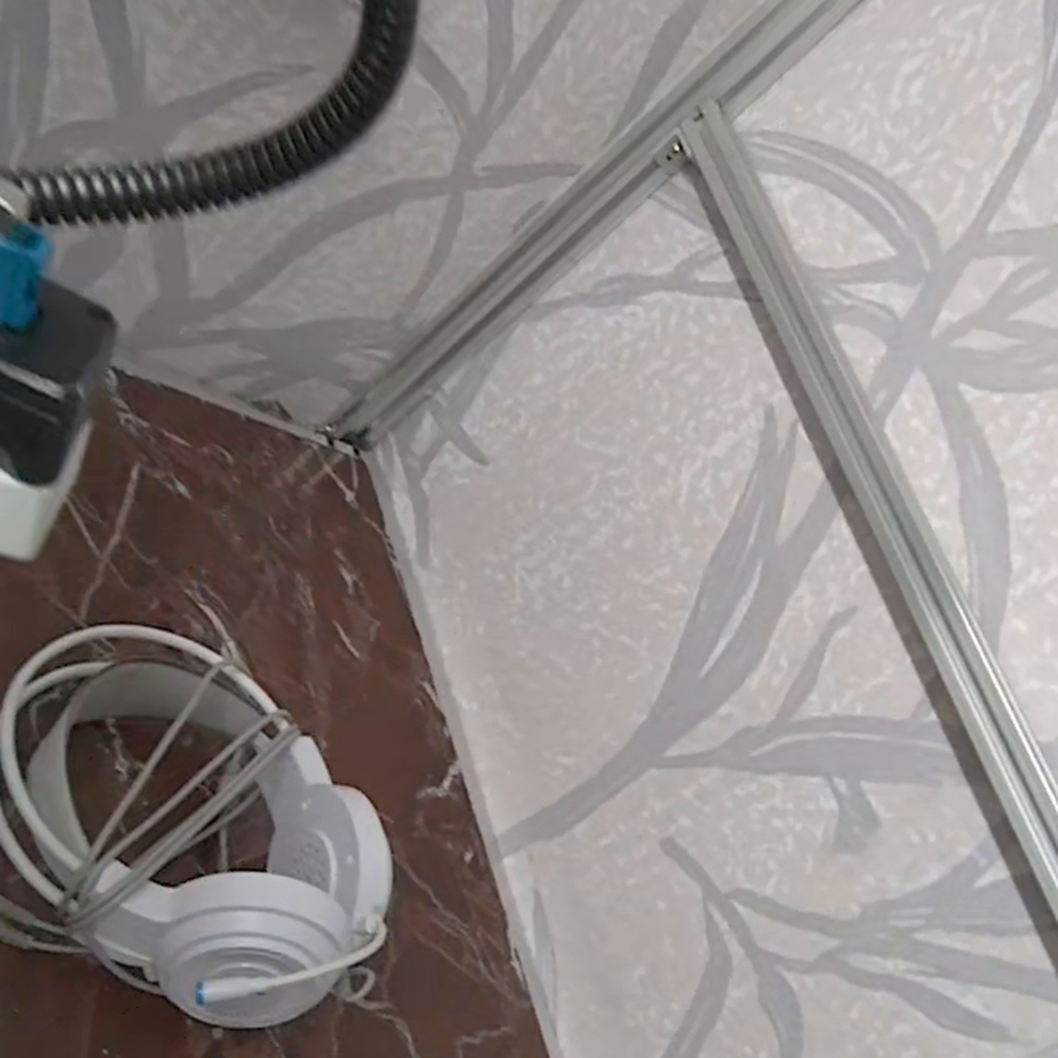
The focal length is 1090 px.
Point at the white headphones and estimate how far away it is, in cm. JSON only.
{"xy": [244, 946], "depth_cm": 52.0}
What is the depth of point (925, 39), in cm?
75.9
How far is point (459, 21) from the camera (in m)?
0.723
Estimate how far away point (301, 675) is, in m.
0.761
